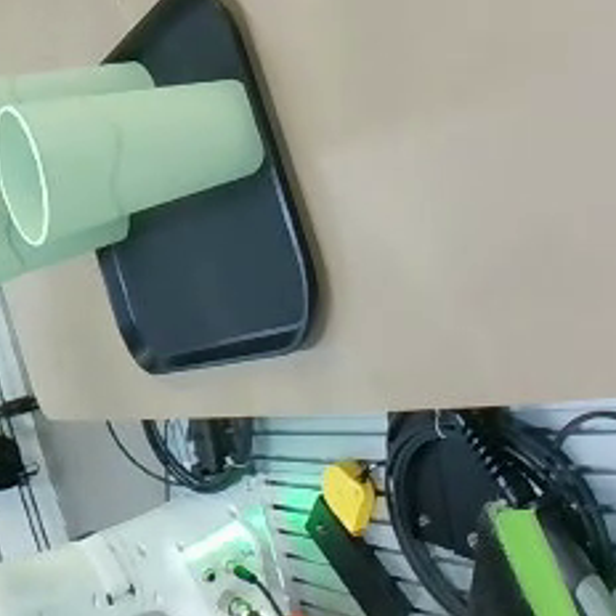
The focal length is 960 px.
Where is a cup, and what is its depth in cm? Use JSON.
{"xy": [80, 163], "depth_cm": 54.7}
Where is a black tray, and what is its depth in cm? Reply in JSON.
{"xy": [211, 277], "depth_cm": 73.4}
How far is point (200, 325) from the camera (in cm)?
76.7
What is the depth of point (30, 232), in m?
0.590
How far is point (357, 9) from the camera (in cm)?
50.9
